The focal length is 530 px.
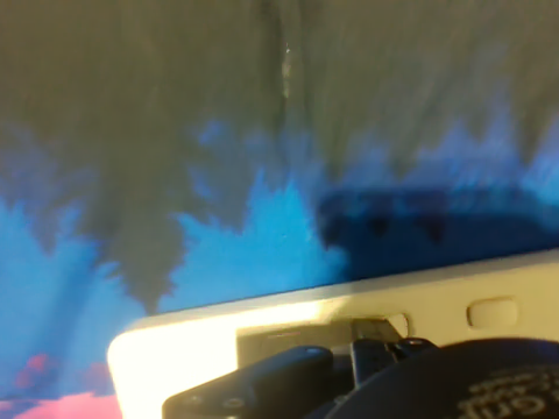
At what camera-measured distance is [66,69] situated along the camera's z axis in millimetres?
235

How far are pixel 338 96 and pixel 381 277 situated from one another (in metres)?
0.083

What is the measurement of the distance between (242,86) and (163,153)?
4.6 centimetres

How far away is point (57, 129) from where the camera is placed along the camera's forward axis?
239mm

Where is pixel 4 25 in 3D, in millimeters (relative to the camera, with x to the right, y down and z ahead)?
(-121, -81, 233)

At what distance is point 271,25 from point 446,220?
11.5cm

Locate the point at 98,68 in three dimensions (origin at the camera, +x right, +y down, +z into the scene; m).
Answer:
(-0.080, -0.062, 0.234)

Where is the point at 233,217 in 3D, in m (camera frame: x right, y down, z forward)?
(-0.021, 0.003, 0.240)

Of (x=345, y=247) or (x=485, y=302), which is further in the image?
(x=345, y=247)

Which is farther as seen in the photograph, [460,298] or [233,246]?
[233,246]

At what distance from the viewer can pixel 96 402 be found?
0.256 metres

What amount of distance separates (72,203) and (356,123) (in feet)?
0.440

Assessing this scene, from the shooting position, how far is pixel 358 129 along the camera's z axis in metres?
0.231

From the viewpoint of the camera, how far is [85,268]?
248 mm

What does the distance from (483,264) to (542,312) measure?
0.029m

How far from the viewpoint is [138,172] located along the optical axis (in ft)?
0.787

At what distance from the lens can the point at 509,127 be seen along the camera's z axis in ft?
0.743

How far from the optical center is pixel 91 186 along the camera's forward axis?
0.242 m

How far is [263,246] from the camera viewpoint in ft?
0.791

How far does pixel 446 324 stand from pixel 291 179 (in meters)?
0.089

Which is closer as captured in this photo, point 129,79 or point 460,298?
point 460,298
